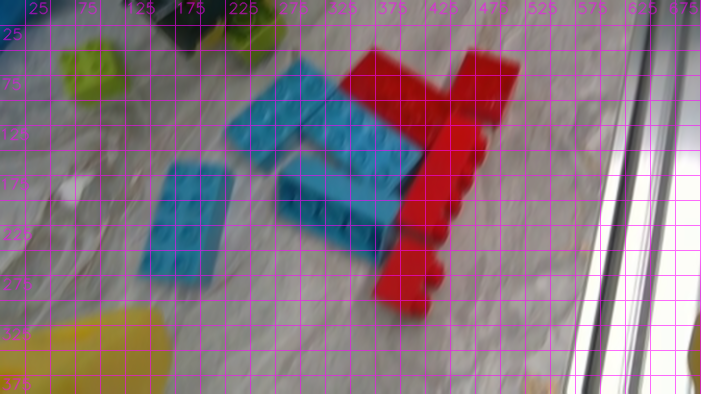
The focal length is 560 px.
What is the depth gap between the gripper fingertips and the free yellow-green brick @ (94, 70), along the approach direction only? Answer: About 0.244 m.
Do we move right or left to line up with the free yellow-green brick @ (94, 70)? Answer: Left.
